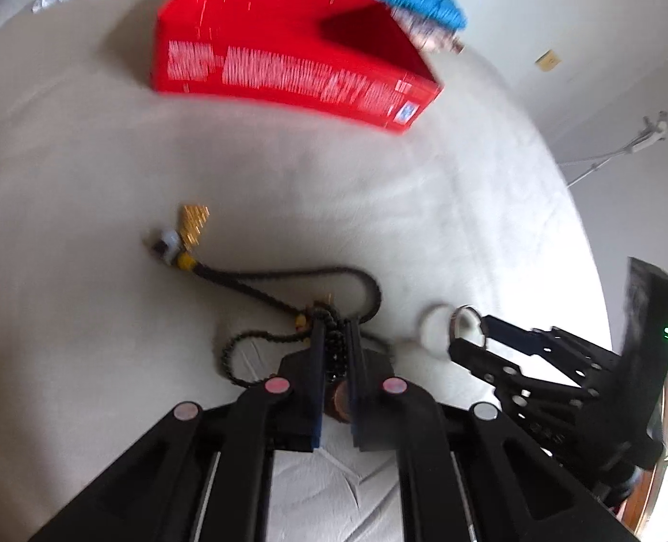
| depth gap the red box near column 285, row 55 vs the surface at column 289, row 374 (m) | 0.080 |
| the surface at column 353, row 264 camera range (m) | 0.192 |
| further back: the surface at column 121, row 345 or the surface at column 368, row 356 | surface at column 121, row 345 |
